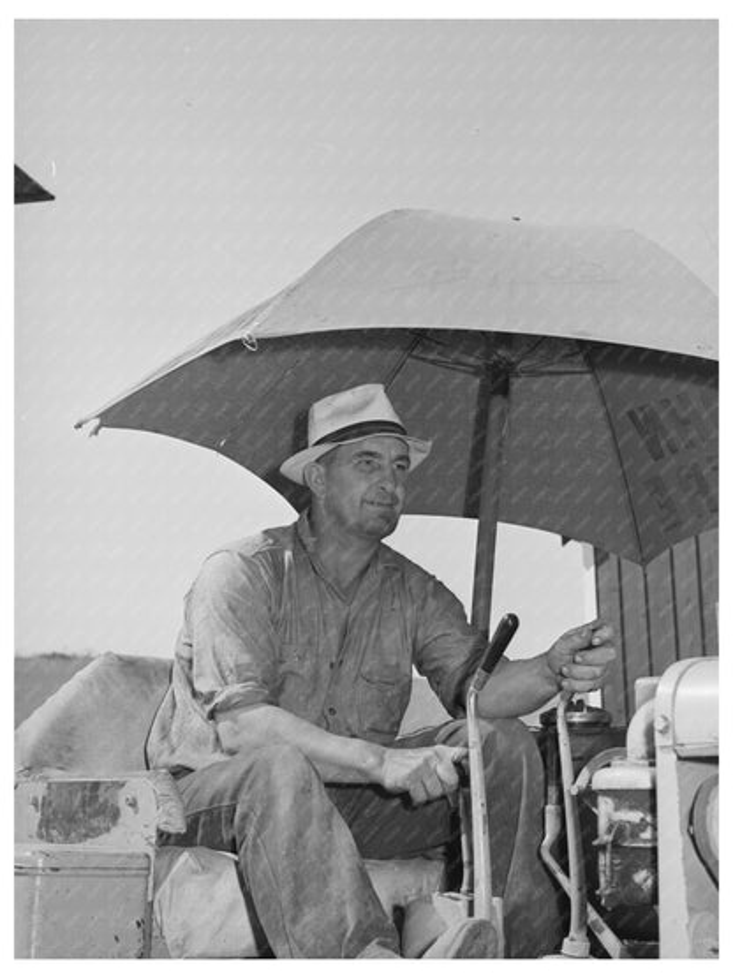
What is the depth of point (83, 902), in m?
2.393
